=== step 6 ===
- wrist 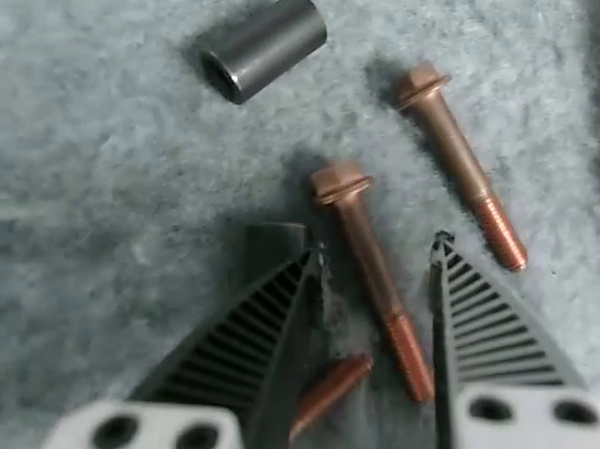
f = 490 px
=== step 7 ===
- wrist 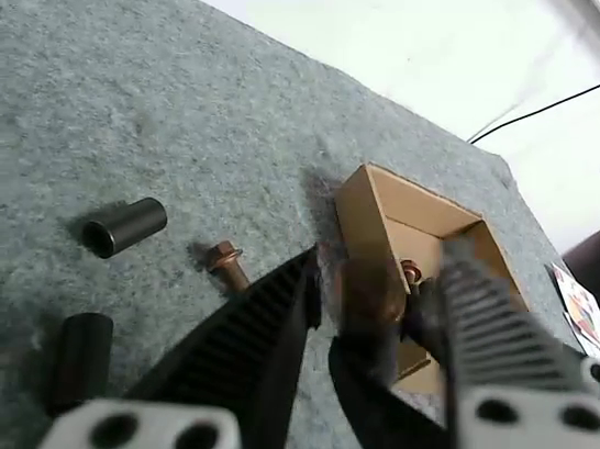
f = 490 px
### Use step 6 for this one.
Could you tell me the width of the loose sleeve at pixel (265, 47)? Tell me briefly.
About 1.9 centimetres.

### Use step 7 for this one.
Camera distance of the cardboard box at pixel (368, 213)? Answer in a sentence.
The cardboard box at pixel (368, 213) sits about 33.7 centimetres away.

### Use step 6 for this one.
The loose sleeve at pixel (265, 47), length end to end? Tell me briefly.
About 3.7 centimetres.

